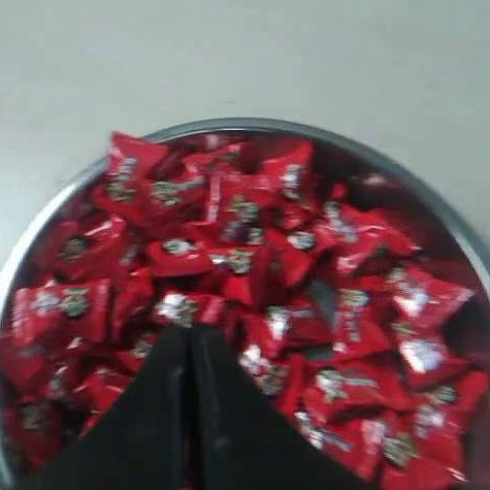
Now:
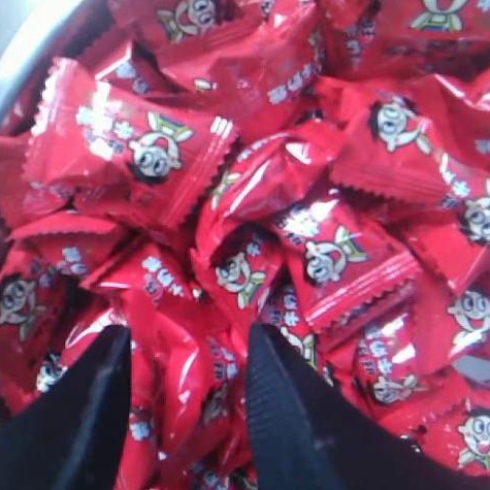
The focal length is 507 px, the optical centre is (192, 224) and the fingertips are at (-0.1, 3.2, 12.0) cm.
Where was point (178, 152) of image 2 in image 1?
[85, 299]
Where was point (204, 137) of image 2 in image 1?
[95, 288]
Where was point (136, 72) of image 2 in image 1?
[58, 284]
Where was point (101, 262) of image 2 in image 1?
[72, 383]
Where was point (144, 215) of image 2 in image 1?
[83, 340]
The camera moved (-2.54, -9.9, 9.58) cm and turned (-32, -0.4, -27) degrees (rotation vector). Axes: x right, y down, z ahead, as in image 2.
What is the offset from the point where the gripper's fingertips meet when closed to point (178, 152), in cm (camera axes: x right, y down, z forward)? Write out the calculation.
Same point in image 1: (85, 299)
Lens distortion: small
Corrected for the turn = (85, 299) rotated by (32, 0.4, 27) degrees = (125, -51)
Disparity in y = -51 − 152 = -203 px
Pixels from centre = -51 − 224 = -275 px
Depth = (focal length × move down − pixels from centre × move ahead) ÷ disparity = (507 × (-9.9) − (-275) × 9.58) ÷ (-203) = (-5019.3 − (-2634.5)) ÷ (-203) = -2384.8 ÷ (-203) = 11.7 cm
Right of the camera = (x − centre x) × depth ÷ focal length = (178 − 192) × 11.7 ÷ 507 = -0.3 cm
Down from the camera = (y − centre y) × depth ÷ focal length = (152 − 224) × 11.7 ÷ 507 = -1.7 cm
From the fingertips = (right, down, depth) − fingertips = (-0.3, -1.7, 11.7) − (-0.1, 3.2, 12.0) = (-0.2, -4.9, -0.3) cm
Between the fingers? no
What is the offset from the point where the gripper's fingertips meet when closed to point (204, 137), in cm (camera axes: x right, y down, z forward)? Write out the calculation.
Same point in image 1: (95, 288)
Lens distortion: small
Corrected for the turn = (95, 288) rotated by (32, 0.4, 27) degrees = (139, -58)
Disparity in y = -58 − 137 = -195 px
Pixels from centre = -58 − 224 = -282 px
Depth = (focal length × move down − pixels from centre × move ahead) ÷ disparity = (507 × (-9.9) − (-282) × 9.58) ÷ (-195) = (-5019.3 − (-2701.56)) ÷ (-195) = -2317.74 ÷ (-195) = 11.9 cm
Right of the camera = (x − centre x) × depth ÷ focal length = (204 − 192) × 11.9 ÷ 507 = 0.3 cm
Down from the camera = (y − centre y) × depth ÷ focal length = (137 − 224) × 11.9 ÷ 507 = -2.0 cm
From the fingertips = (right, down, depth) − fingertips = (0.3, -2.0, 11.9) − (-0.1, 3.2, 12.0) = (0.4, -5.2, -0.1) cm
Between the fingers? no
